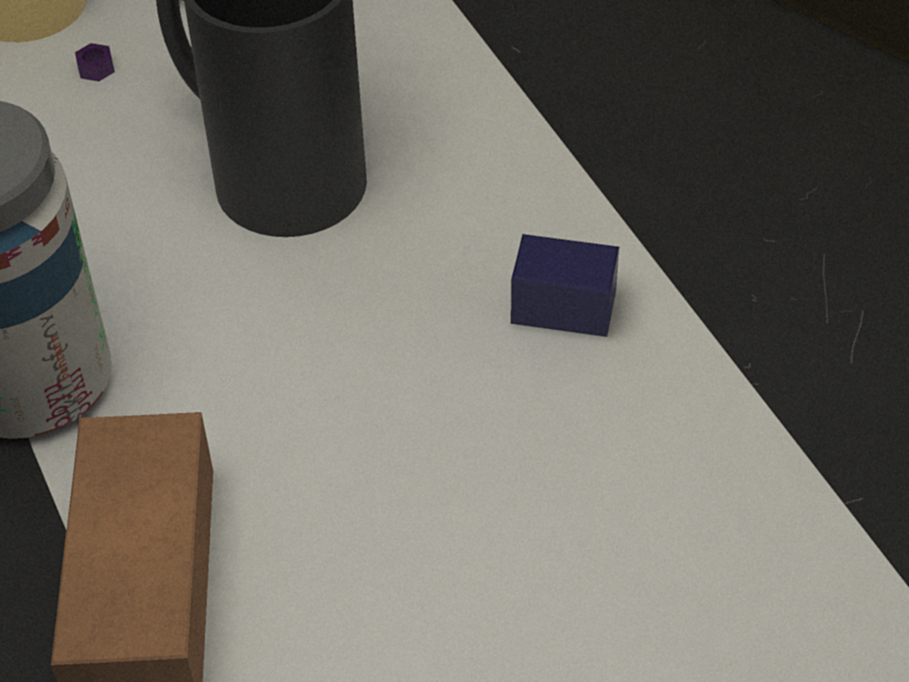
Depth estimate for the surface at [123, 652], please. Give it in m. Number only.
0.58
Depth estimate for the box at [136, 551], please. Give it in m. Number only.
0.60
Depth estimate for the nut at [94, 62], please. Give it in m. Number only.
0.81
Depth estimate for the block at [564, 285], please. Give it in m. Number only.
0.69
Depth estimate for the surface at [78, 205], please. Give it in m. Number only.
0.77
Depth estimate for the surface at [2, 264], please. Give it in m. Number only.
0.61
